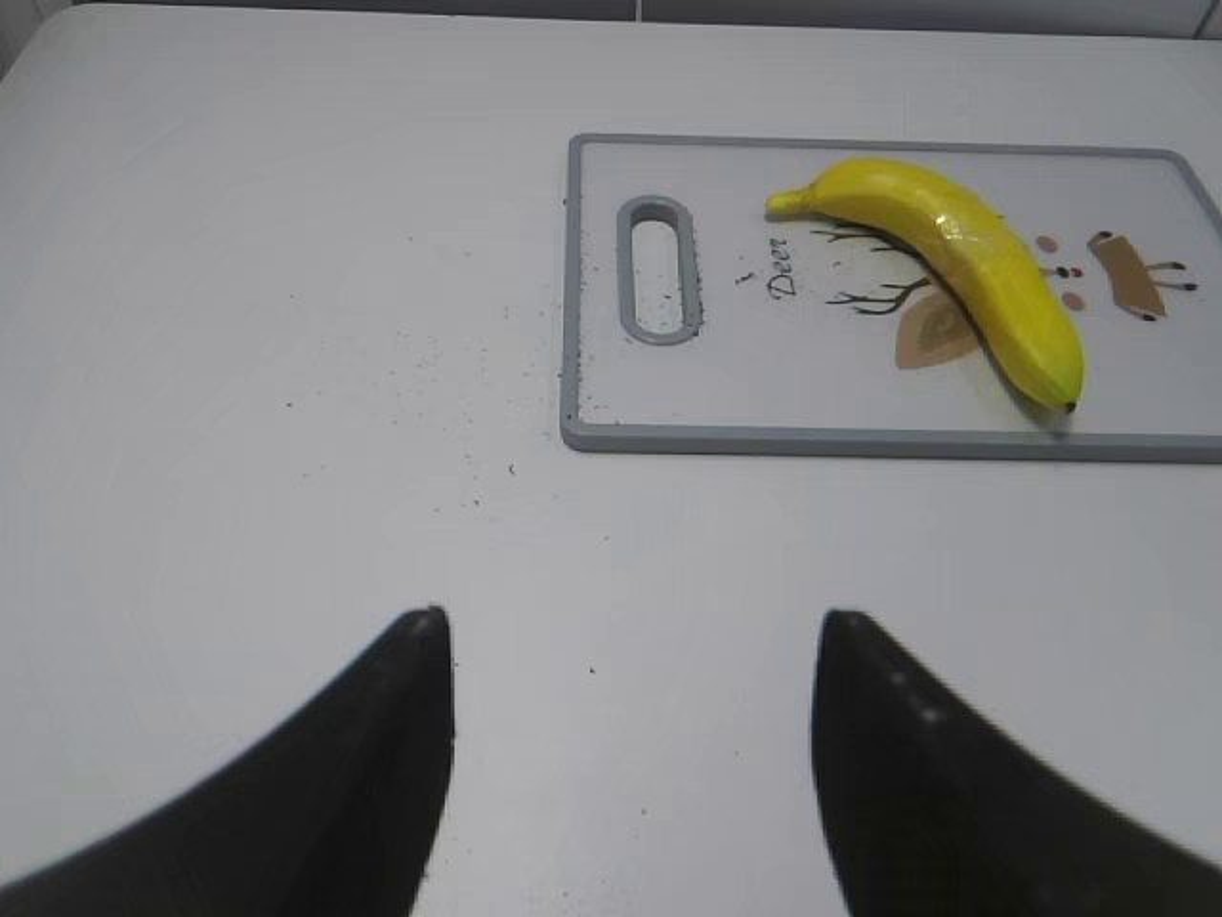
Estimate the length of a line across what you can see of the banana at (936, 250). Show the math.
Physical size ≈ 16.2 cm
Endpoints: (824, 172), (1083, 352)
Size in the image = √((1083 − 824)² + (352 − 172)²) = 315 px
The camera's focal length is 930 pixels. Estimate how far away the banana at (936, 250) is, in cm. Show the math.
Distance = focal length × physical size / size in the image = 930 × 16.2 / 315 = 47.8 cm
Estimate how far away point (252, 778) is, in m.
0.078
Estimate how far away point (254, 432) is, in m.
0.412
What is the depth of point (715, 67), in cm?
61.0
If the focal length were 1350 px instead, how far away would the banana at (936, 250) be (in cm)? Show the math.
Distance = focal length × physical size / size in the image = 1350 × 16.2 / 315 = 69.4 cm
